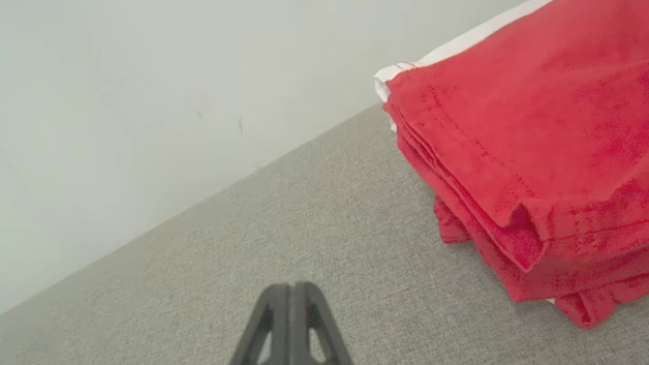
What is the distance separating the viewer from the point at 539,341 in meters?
0.18

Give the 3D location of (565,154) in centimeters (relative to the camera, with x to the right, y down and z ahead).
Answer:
(8.6, -1.0, 18.6)

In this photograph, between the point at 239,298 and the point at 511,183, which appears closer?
the point at 511,183

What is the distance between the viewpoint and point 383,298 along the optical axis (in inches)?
9.33

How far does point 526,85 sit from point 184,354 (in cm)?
22.0

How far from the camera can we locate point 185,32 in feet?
1.88

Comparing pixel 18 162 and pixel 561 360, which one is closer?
pixel 561 360

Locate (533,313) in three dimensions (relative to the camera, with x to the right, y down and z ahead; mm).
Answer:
(83, 51, 194)

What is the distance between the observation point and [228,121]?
2.015 feet

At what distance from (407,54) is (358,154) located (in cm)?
25.1

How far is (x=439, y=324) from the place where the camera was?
210 millimetres

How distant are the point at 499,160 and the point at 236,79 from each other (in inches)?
17.63

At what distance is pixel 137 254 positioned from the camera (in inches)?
17.24

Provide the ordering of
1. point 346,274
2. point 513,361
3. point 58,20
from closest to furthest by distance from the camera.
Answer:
point 513,361 → point 346,274 → point 58,20

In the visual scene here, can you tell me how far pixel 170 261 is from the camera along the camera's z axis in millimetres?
388

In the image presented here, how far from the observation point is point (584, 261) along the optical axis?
15.6 cm

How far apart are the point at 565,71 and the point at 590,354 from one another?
116 mm

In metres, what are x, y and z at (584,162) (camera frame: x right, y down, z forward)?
(0.090, -0.007, 0.181)

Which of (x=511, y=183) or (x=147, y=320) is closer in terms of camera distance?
(x=511, y=183)

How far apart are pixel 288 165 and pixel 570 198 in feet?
0.95

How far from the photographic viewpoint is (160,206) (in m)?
0.66

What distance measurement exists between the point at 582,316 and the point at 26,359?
0.39 metres

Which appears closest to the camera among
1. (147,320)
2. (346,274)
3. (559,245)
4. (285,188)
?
(559,245)
